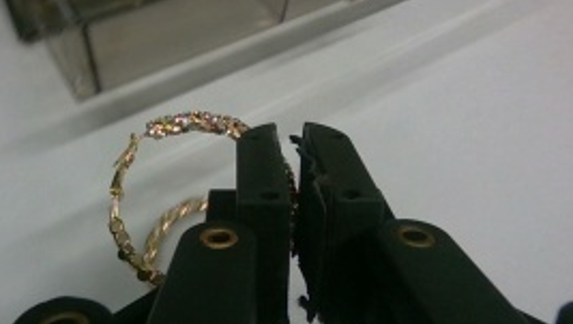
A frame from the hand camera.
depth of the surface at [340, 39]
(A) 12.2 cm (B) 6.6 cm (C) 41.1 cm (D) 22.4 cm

(D)

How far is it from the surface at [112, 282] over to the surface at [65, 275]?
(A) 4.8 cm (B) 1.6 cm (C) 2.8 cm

(B)

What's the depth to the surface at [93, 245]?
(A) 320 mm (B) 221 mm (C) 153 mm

(C)

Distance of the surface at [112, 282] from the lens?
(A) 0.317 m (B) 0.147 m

(B)

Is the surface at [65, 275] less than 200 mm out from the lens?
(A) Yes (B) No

(A)

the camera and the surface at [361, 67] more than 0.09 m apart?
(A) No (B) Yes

(B)

